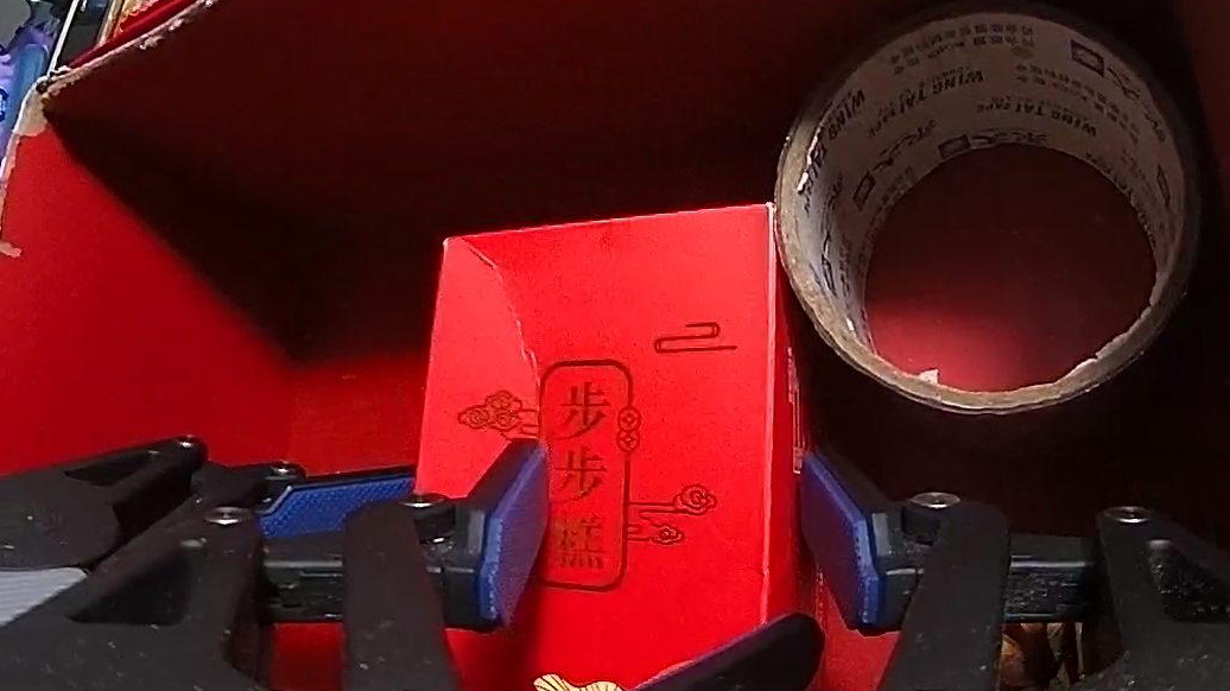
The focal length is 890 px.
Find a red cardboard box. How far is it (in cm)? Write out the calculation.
Position in the image: (627, 343)
Endpoints: (418, 478), (794, 438)
Size in the image = √((794 - 418)² + (478 - 438)²) = 378 px
Real size ≈ 7.0 cm
Distance = focal length × real size / size in the image = 890 × 7.0 / 378 = 16.5 cm
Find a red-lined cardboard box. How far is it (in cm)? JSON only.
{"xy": [588, 17], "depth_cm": 17.6}
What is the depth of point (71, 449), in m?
0.202
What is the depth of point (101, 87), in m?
0.196
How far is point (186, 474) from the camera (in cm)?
16.1
